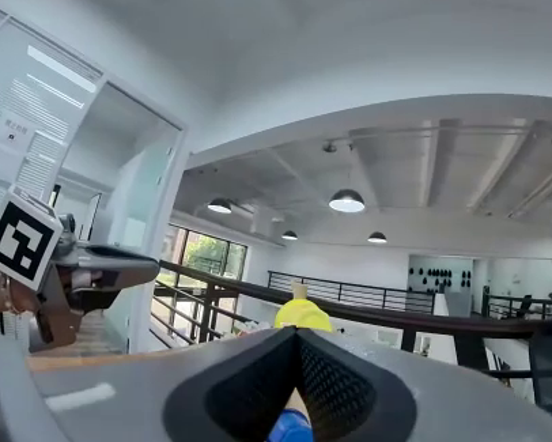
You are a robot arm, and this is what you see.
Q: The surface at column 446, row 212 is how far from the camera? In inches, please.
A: 200.9 inches.
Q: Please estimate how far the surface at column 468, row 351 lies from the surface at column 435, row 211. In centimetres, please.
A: roughly 410.7 centimetres
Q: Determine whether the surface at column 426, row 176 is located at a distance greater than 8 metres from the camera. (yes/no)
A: no
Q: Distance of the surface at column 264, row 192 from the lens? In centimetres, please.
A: The camera is 643.4 centimetres from the surface at column 264, row 192.
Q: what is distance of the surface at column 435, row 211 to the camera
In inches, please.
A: I'd estimate 208.8 inches.
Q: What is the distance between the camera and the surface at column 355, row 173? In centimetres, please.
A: That's 445.8 centimetres.
